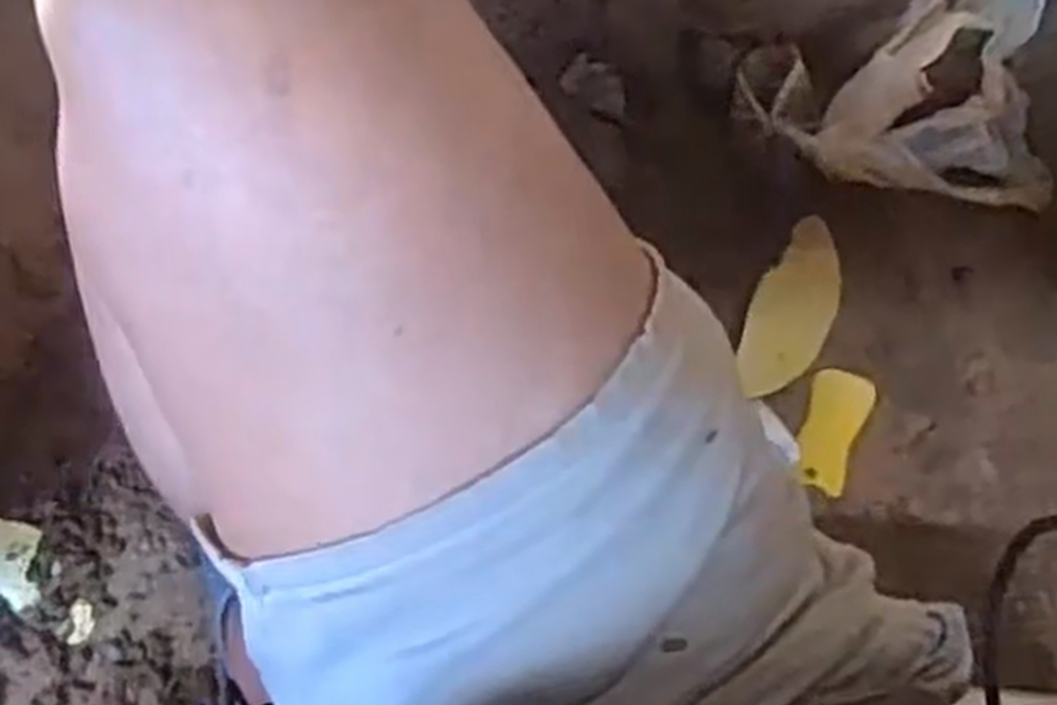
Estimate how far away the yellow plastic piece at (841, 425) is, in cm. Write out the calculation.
Endpoints: (850, 372), (811, 489)
Actual size ~ 7.8 cm
Size in pixels = sqrt((850 - 811)**2 + (489 - 372)**2) = 123 px
Focal length ~ 1210 px
Distance from the camera = focal length * actual size / size in pixels = 1210 * 7.8 / 123 = 76.7 cm
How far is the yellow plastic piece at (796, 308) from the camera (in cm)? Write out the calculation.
Endpoints: (824, 222), (753, 399)
Actual size ~ 12.2 cm
Size in pixels = sqrt((824 - 753)**2 + (399 - 222)**2) = 191 px
Distance from the camera = focal length * actual size / size in pixels = 1210 * 12.2 / 191 = 77.3 cm
